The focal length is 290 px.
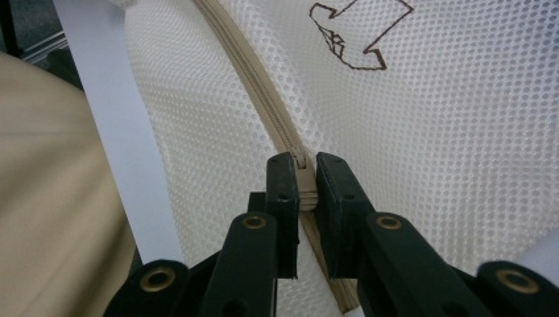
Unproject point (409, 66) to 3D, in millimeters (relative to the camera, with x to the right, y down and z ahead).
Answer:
(78, -54, 170)

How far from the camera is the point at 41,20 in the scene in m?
1.073

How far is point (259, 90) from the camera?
0.124m

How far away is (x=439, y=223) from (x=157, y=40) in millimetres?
182

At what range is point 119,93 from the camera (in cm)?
20.8

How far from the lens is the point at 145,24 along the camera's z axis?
0.179 metres

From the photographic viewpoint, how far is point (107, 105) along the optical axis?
206mm

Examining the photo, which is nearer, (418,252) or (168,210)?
(418,252)

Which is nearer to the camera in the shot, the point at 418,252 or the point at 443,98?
the point at 418,252

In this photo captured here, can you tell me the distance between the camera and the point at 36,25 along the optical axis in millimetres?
1067

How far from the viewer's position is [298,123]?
116 millimetres

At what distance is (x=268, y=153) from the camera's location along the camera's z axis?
11.3cm

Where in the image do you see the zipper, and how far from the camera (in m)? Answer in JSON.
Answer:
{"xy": [251, 79], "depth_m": 0.127}

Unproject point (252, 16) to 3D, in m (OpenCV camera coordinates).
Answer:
(-0.013, -0.070, 0.141)

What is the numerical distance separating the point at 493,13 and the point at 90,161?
29.1 cm

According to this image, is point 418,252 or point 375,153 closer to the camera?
point 418,252

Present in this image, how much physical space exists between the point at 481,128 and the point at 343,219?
0.365 feet

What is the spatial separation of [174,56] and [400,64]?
0.435 ft
